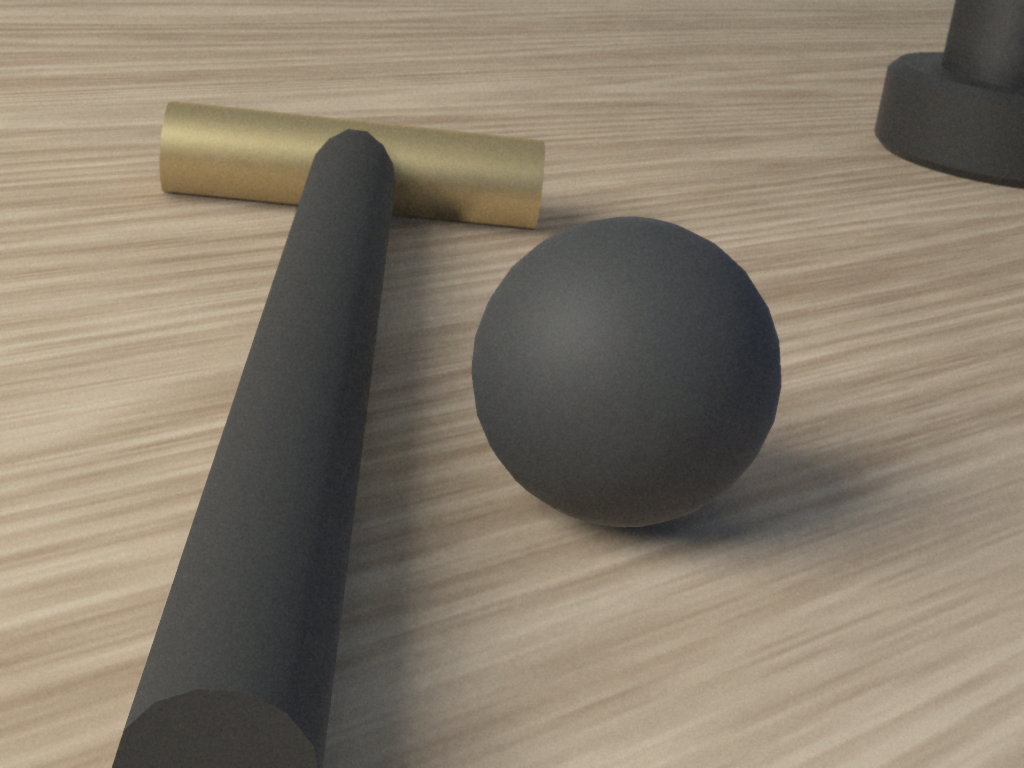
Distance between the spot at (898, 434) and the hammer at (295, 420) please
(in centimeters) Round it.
Roughly 15 centimeters.
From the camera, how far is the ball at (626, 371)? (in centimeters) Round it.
It's roughly 25 centimeters from the lens.
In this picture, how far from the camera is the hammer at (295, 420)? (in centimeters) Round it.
It's 25 centimeters away.
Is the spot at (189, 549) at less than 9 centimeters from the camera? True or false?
False
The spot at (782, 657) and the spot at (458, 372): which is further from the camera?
The spot at (458, 372).
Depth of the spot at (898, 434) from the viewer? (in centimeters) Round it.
Around 34 centimeters.
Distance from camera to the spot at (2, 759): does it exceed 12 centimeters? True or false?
True
